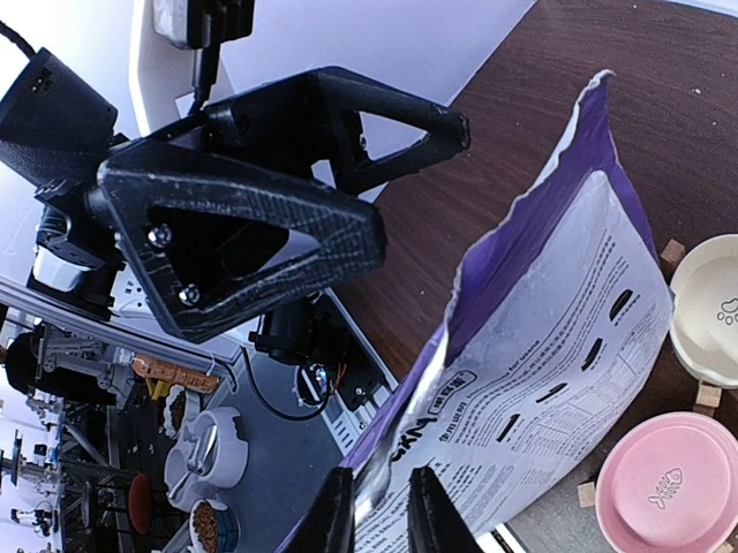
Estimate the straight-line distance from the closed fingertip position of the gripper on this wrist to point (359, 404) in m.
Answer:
0.428

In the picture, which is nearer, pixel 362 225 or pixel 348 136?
pixel 362 225

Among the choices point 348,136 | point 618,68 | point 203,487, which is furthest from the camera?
point 203,487

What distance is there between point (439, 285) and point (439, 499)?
1.414 ft

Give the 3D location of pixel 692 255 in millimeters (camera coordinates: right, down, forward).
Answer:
(272, -16, 258)

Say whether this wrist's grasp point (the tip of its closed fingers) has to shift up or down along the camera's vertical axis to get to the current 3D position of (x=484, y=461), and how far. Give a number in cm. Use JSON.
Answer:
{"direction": "down", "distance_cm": 4.3}

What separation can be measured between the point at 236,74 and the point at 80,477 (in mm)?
3301

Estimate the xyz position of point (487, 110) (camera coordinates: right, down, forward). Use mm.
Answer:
(173, -252, 552)

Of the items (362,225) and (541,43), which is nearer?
(362,225)

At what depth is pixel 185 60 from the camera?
127 mm

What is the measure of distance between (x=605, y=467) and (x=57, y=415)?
3.749 m

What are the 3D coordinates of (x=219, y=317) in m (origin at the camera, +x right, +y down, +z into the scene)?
(-0.047, 0.013, 0.113)

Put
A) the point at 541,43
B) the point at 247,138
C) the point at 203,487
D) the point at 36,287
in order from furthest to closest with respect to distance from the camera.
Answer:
the point at 203,487
the point at 541,43
the point at 36,287
the point at 247,138

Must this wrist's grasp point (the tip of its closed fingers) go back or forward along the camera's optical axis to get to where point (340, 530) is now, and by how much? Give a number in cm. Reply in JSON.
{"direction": "back", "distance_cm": 2.5}

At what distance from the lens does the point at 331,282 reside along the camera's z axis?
9.9cm

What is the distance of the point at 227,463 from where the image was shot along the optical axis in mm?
598

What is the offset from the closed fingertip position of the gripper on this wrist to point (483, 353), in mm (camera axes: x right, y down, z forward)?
(38, -26, 44)

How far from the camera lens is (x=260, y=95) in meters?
0.145

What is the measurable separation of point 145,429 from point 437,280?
341.0cm

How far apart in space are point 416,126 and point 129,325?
65.5 centimetres

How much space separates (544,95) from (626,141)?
0.154 metres

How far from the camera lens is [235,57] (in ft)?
1.574

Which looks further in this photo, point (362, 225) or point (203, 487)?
point (203, 487)

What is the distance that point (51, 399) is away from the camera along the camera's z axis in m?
2.430

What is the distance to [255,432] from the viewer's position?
630 millimetres

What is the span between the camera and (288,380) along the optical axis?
61.9 centimetres

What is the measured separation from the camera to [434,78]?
642mm
